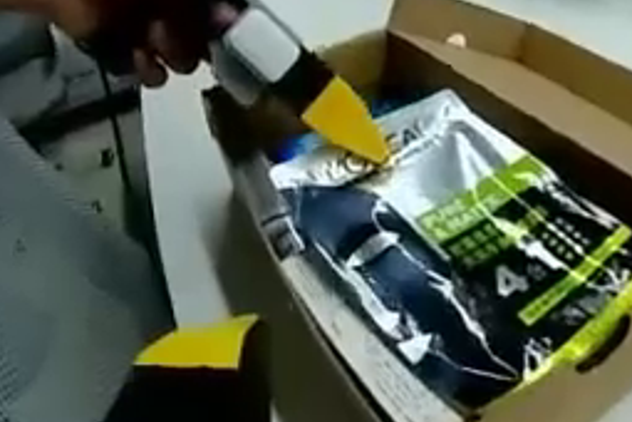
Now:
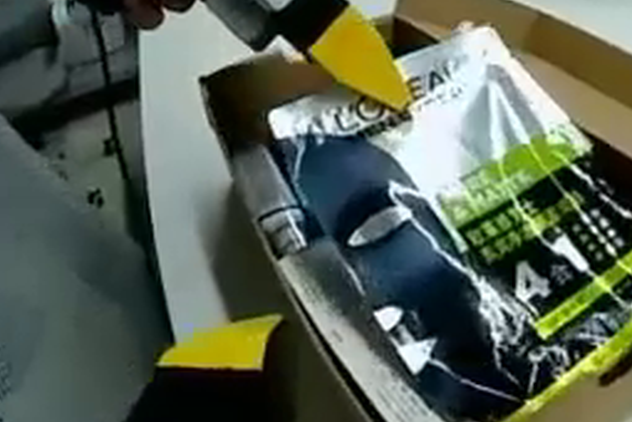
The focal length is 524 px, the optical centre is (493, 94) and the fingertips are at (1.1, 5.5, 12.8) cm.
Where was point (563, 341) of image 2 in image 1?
[546, 328]
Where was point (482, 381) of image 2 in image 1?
[478, 366]
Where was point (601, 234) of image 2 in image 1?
[568, 238]
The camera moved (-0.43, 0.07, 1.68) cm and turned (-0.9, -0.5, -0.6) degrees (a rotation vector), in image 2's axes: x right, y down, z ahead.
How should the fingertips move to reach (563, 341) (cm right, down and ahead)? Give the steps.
Match in image 1: (546, 328)
Lens distortion: too large to triangulate
Estimated depth ≈ 17.1 cm
Right of the camera ≈ 2.5 cm
Down from the camera ≈ 8.8 cm
Offset = (right, down, depth) - fingertips = (2.5, 8.8, 17.1) - (1.1, 5.5, 12.8) = (1.4, 3.3, 4.3) cm
Between the fingers? no
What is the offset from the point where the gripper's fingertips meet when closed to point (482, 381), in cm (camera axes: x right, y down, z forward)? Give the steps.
Match in image 1: (478, 366)
Lens distortion: large, but it has little effect on this depth
Without the rotation = (478, 366) rotated by (0.9, 0.5, 0.6) degrees = (480, 355)
Parallax in y = 355 - 381 = -26 px
Pixels from centre = 355 - 94 = 261 px
Depth = (focal length · move down - pixels from centre · move ahead) / parallax = (524 · 0.07 - 261 · 1.68) / (-26) = (36.68 - 438.48) / (-26) = -401.8 / (-26) = 15.5 cm
Right of the camera ≈ -0.4 cm
Down from the camera ≈ 9.5 cm
Offset = (right, down, depth) - fingertips = (-0.4, 9.5, 15.5) - (1.1, 5.5, 12.8) = (-1.5, 4.0, 2.7) cm
Between the fingers? no
